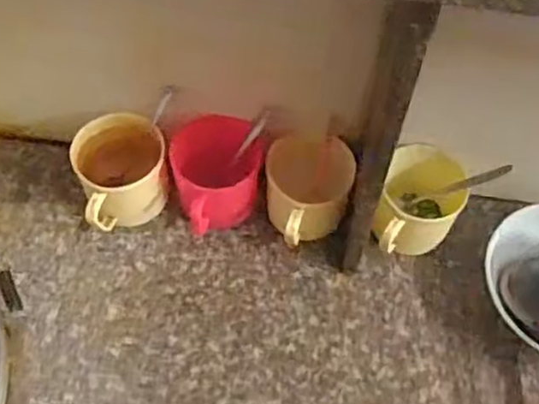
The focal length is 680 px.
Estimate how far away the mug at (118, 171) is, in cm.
76.3
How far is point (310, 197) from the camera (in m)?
0.720
